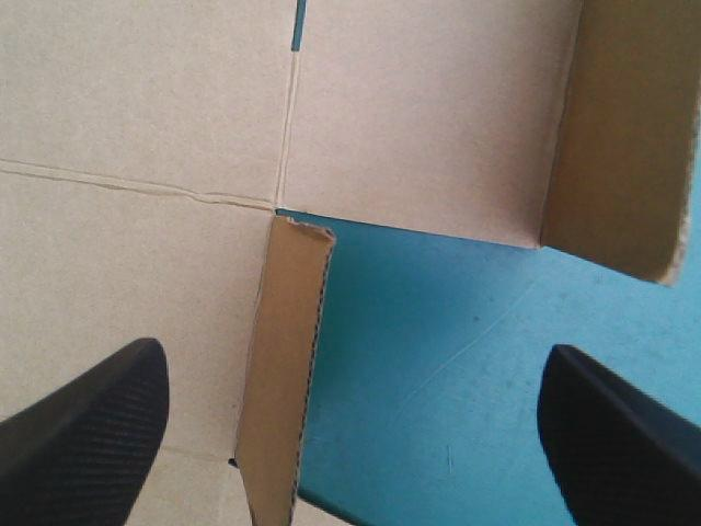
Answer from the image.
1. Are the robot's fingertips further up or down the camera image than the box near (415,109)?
Down
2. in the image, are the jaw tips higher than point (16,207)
No
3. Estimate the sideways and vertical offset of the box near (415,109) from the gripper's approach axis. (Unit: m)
Right 0.024 m / up 0.045 m
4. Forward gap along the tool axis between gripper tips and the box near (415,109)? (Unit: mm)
113 mm
